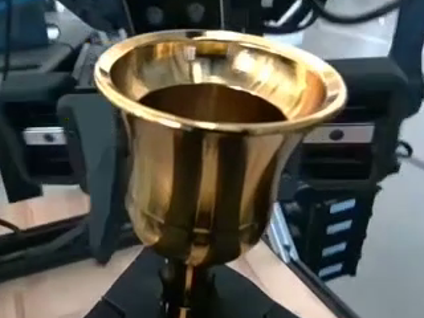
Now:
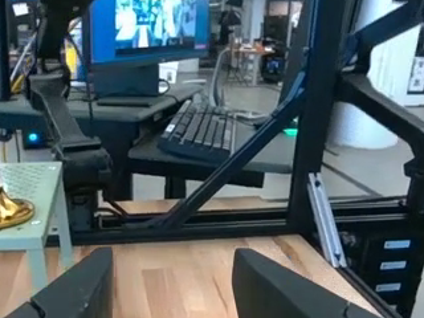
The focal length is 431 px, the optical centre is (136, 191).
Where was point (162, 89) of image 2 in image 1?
[52, 34]
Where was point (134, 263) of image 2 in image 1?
[47, 304]
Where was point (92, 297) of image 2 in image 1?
on the gripper
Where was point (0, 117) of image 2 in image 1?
out of view
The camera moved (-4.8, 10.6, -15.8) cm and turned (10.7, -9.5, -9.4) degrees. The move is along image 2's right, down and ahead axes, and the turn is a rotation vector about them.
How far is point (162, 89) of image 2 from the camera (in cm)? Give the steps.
Match in image 1: (52, 34)
Lens distortion: small
Corrected for the turn = (52, 34) rotated by (-10.7, 9.5, 9.4) degrees = (145, 117)
Parallax in y = 117 − 89 = 28 px
Pixels from centre = 117 − 191 = -74 px
Depth = (focal length × move down − pixels from centre × move ahead) ÷ parallax = (431 × 10.6 − (-74) × (-15.8)) ÷ 28 = (4568.6 − 1169.2) ÷ 28 = 3399.4 ÷ 28 = 121.4 cm
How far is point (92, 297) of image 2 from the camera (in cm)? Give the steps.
Match in image 1: it moves with the camera, so can't triangulate
Depth ≈ 7.7 cm
